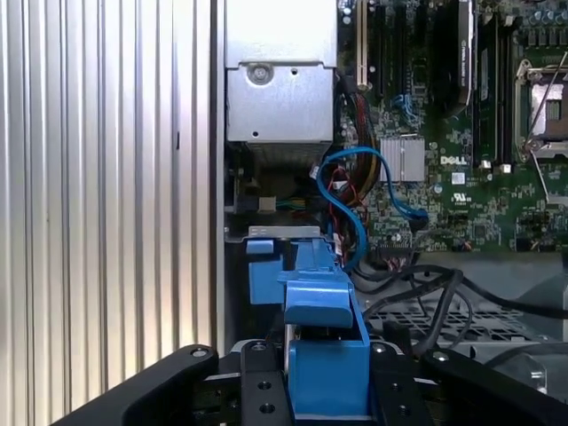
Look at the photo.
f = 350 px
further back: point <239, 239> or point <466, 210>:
point <466, 210>
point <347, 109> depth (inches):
12.7
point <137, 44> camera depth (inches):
14.4
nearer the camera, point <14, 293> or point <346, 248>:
point <346, 248>
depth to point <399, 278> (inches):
13.7
